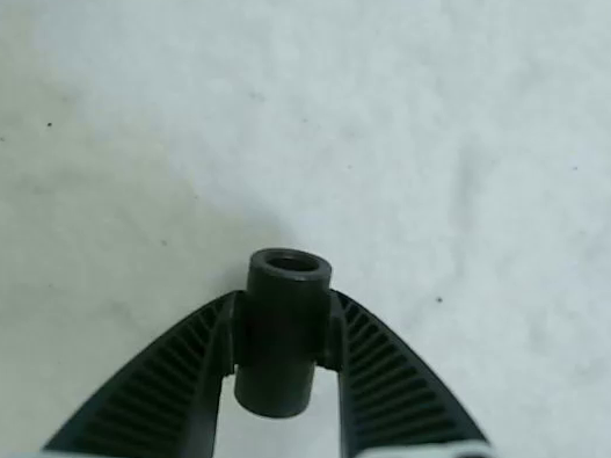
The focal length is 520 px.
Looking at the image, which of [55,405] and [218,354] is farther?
[55,405]

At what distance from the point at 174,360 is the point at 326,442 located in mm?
66

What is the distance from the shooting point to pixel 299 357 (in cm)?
12.0

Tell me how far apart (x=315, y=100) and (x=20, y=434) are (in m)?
0.122

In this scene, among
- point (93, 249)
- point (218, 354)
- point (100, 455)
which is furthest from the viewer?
point (93, 249)

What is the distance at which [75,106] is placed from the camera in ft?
0.416

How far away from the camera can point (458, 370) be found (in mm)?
146

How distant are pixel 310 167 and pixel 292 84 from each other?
0.068 ft

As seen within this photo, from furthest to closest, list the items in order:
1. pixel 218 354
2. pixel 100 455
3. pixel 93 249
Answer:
pixel 93 249, pixel 218 354, pixel 100 455

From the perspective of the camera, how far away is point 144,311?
13.8 cm

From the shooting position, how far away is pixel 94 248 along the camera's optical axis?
0.134m

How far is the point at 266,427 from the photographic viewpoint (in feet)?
0.481

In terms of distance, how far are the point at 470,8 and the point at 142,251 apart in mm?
101

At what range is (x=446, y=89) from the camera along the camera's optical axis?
13.1 centimetres

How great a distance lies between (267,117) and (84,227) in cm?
5.5

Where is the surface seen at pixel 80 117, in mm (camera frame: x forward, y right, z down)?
(128, -55, -27)

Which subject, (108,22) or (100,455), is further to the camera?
(108,22)

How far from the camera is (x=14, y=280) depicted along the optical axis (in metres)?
0.135

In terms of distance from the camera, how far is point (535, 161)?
0.135 m

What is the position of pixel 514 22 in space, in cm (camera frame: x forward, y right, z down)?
(12.8, 5.0, -4.9)

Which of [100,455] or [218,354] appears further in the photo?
[218,354]

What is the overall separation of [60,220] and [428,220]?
95 millimetres

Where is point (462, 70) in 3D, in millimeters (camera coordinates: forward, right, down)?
(130, 38, -39)
